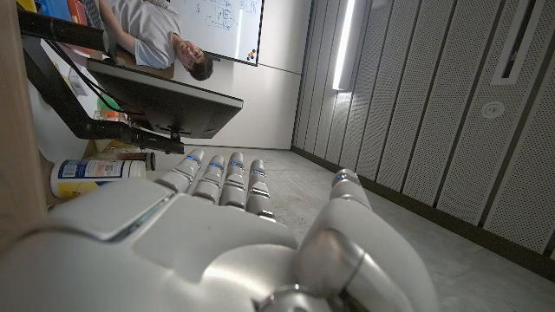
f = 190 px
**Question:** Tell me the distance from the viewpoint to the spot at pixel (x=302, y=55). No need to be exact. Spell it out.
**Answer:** seven feet

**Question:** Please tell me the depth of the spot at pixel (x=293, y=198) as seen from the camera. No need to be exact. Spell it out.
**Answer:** four feet

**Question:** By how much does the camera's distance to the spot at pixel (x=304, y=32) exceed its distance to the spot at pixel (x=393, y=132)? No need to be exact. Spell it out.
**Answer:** three feet

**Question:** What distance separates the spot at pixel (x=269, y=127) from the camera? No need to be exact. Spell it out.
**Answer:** eight feet

